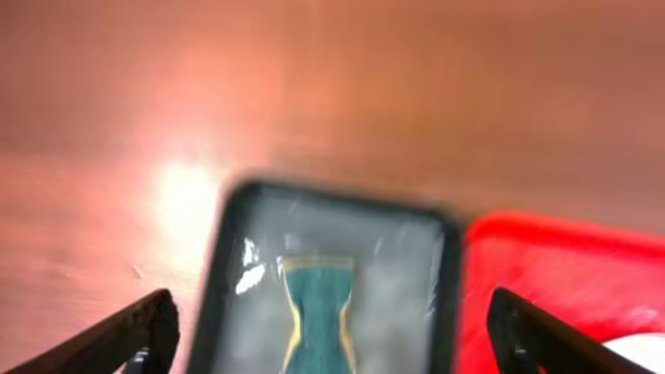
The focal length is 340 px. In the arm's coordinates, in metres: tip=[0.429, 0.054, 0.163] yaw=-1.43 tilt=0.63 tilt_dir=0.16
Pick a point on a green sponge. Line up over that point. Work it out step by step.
Green sponge: pixel (317, 275)
Going straight down, the gripper lands at: (334, 268)
Gap right in the picture ~ -0.013 m
Gap up in the picture ~ -0.005 m
Picture right, in the arm's axes = (cos(yaw), sin(yaw)) = (cos(-1.43), sin(-1.43)) = (0.140, -0.990)
Picture up, in the arm's axes = (-sin(yaw), cos(yaw)) = (0.990, 0.140)
Move = gap right * picture right + gap up * picture up = -0.013 * (0.140, -0.990) + (-0.005) * (0.990, 0.140) = (-0.007, 0.012) m
Target = tip + move = (0.429, 0.054) + (-0.007, 0.012) = (0.422, 0.066) m
Length of the move = sqrt((-0.007)**2 + 0.012**2) = 0.014 m
Already lined up (within 0.02 m)? 0.014 < 0.02, so yes
